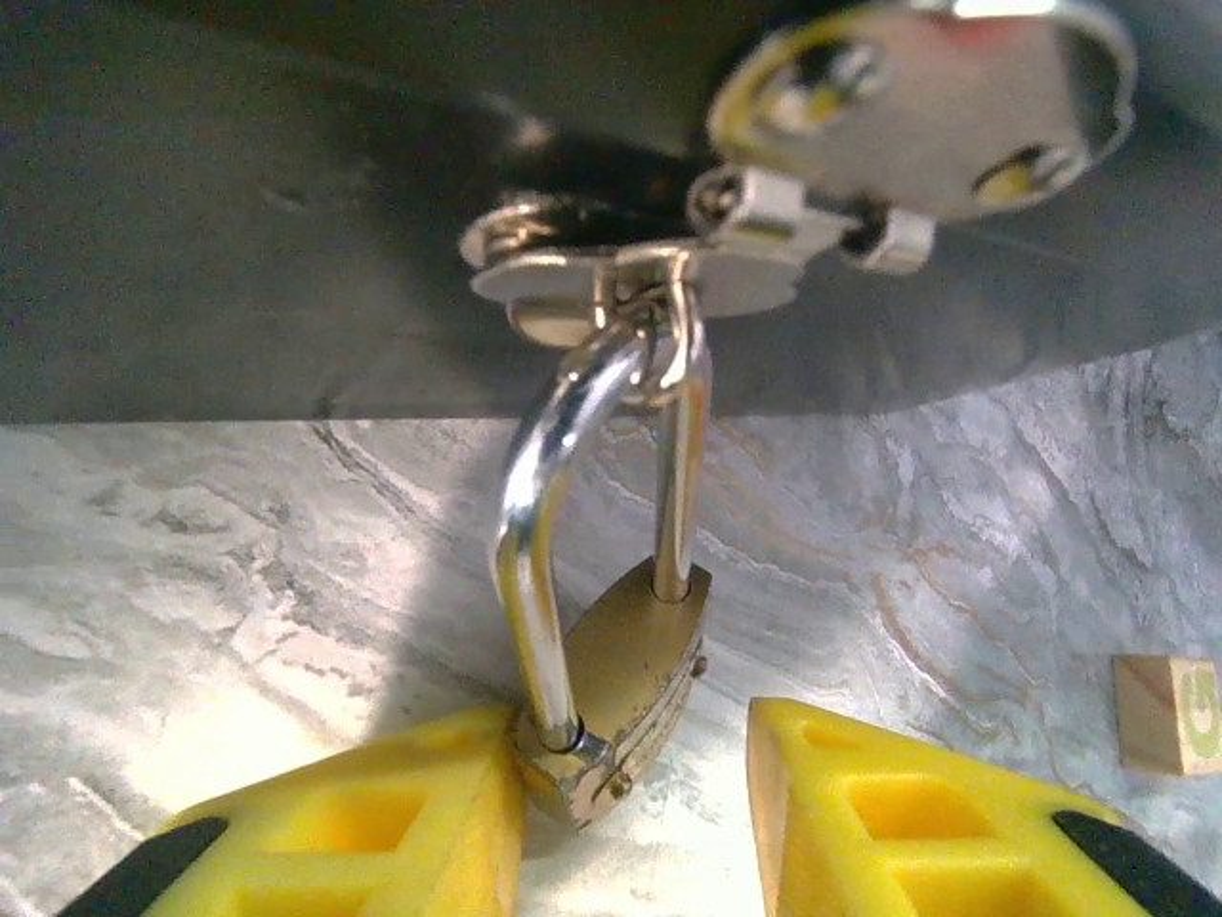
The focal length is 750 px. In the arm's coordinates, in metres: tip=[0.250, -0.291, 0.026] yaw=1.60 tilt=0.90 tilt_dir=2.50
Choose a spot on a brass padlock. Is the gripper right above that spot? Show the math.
Brass padlock: pixel (623, 669)
Where the gripper would land: (631, 741)
Offset right in the image ≈ -0.005 m
Offset up in the image ≈ 0.008 m
Image right, in the arm's axes = (cos(yaw), sin(yaw)) = (cos(1.60), sin(1.60)) = (-0.029, 1.000)
Image up, in the arm's axes = (-sin(yaw), cos(yaw)) = (-1.000, -0.029)
Move = offset right × image right + offset up × image up = -0.005 × (-0.029, 1.000) + 0.008 × (-1.000, -0.029) = (-0.008, -0.005) m
Target = tip + move = (0.250, -0.291) + (-0.008, -0.005) = (0.242, -0.296) m
Length of the move = √((-0.008)² + (-0.005)²) = 0.009 m
Lined up (within 0.02 m)? 0.009 < 0.02, so yes
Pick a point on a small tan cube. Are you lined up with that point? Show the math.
Small tan cube: pixel (1165, 711)
Where the gripper would land: (631, 741)
Offset right in the image ≈ 0.172 m
Offset up in the image ≈ -0.010 m (as if seen from straight overhead; perspective puts the point's pixel above the landing spot)
Image right, in the arm's axes = (cos(yaw), sin(yaw)) = (cos(1.60), sin(1.60)) = (-0.029, 1.000)
Image up, in the arm's axes = (-sin(yaw), cos(yaw)) = (-1.000, -0.029)
Move = offset right × image right + offset up × image up = 0.172 × (-0.029, 1.000) + (-0.010) × (-1.000, -0.029) = (0.005, 0.172) m
Target = tip + move = (0.250, -0.291) + (0.005, 0.172) = (0.255, -0.119) m
Length of the move = √(0.005² + 0.172²) = 0.172 m
Lined up (within 0.02 m)? 0.172 ≥ 0.02, so no
